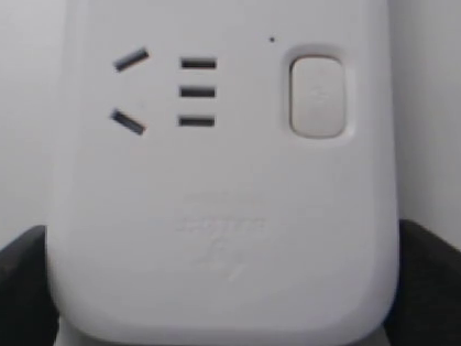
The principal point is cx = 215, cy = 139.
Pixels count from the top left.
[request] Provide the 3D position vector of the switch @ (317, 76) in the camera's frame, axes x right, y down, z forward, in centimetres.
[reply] (2.1, -1.3, 11.2)
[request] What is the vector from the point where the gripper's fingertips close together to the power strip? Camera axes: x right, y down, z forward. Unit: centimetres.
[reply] (0.0, -1.7, -1.5)
